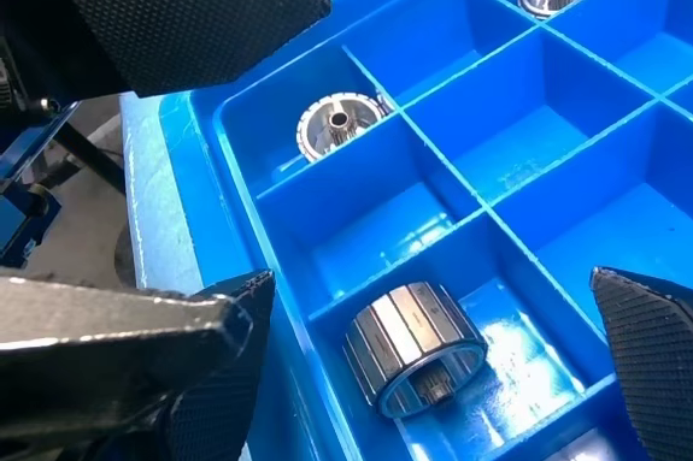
Question: What gripper opening do I need for the metal roller at (413, 348)? (in millimeters)
Answer: 32 millimeters.

Question: What is the depth value of the metal roller at (413, 348)? (in millimeters)
Answer: 114 millimeters.

